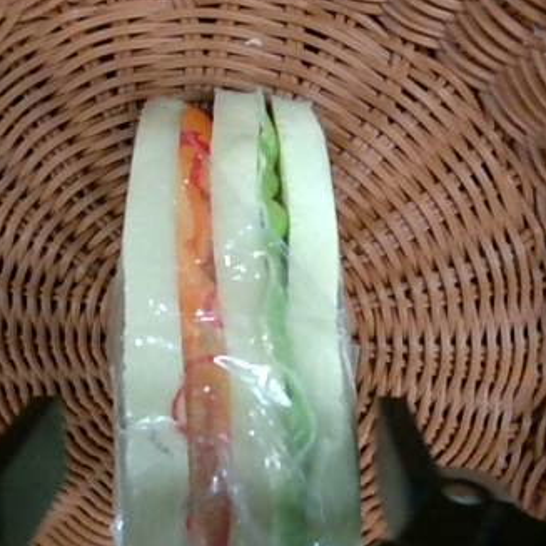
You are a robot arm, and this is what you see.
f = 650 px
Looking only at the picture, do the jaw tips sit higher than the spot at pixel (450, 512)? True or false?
true
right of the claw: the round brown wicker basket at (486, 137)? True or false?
true
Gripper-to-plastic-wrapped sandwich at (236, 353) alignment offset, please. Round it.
0 cm right / 3 cm up
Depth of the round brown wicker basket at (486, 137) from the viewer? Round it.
roughly 19 cm
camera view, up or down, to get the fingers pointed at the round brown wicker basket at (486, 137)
up
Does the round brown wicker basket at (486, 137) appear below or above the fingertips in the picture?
above
